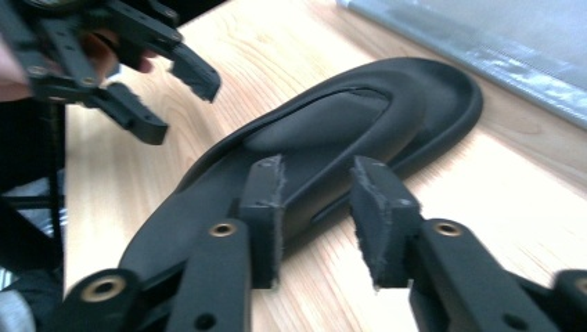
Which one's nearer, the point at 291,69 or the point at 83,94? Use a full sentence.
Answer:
Of the point at 83,94 and the point at 291,69, the one nearer the lens is the point at 83,94.
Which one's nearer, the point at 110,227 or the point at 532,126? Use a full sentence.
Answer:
Of the point at 532,126 and the point at 110,227, the one nearer the lens is the point at 532,126.
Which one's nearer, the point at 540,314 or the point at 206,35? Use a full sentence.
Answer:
Of the point at 206,35 and the point at 540,314, the one nearer the lens is the point at 540,314.
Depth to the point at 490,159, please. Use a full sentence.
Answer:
The point at 490,159 has a depth from the camera of 19.8 centimeters.
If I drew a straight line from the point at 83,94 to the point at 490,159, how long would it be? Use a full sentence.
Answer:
The straight-line distance between the point at 83,94 and the point at 490,159 is 25.1 centimeters.
